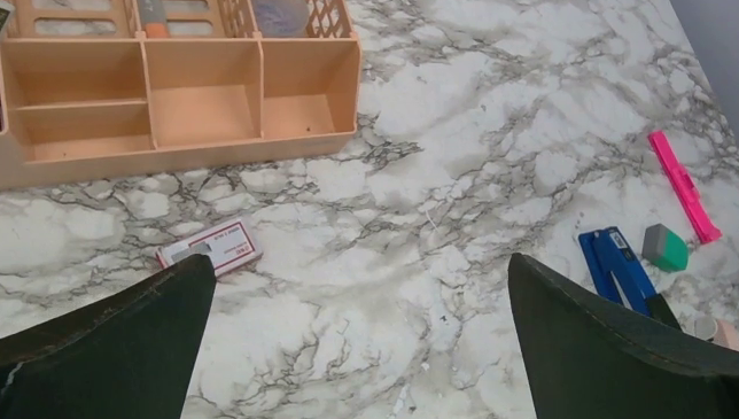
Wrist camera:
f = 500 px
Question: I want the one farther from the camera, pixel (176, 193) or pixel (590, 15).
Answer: My answer is pixel (590, 15).

